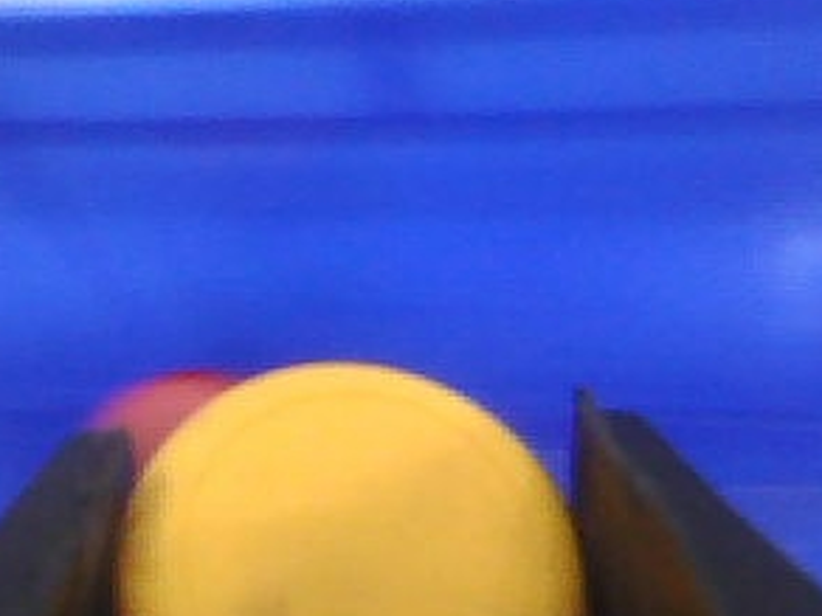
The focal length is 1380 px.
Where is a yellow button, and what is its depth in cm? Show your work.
Pixel: (350, 580)
Endpoints: (119, 600), (581, 600)
Apparent span = 581 - 119 = 462 px
Real span ≈ 3.4 cm
Depth = focal length * real span / apparent span = 1380 * 3.4 / 462 = 10.2 cm
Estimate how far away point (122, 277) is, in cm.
27.8
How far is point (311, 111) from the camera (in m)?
0.218
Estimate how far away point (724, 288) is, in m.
0.255
